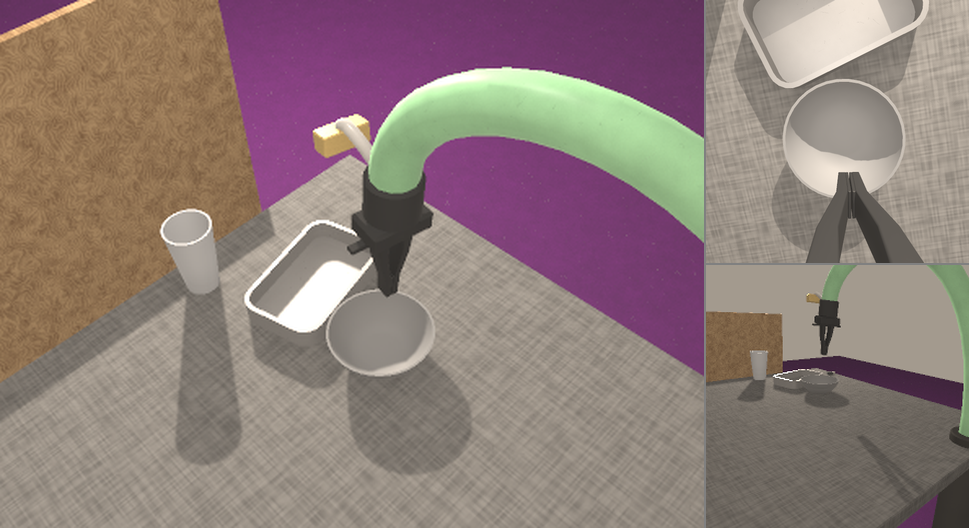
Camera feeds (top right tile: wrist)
Prompt: Estimate how far the bowl at pixel (843, 135) lies from the tray at pixel (823, 33) in the physical scene.
Response: about 0.128 m

Prompt: How much distance separates the camera from the point at (815, 2)?
Response: about 0.276 m

Prompt: Is the separation between the point at (751, 91) and the camera under 0.7 m? Return a boolean.
Response: true

Prompt: What is the Euclidean distance between the point at (811, 14) and the point at (778, 181)?
Response: about 0.218 m

